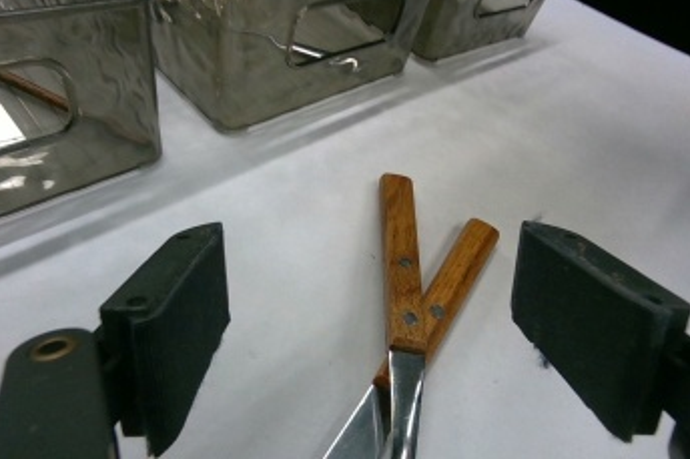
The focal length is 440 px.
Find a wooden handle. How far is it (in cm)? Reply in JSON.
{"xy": [404, 287], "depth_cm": 16.0}
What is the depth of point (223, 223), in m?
0.18
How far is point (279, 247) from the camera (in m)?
0.18
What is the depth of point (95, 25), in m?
0.14
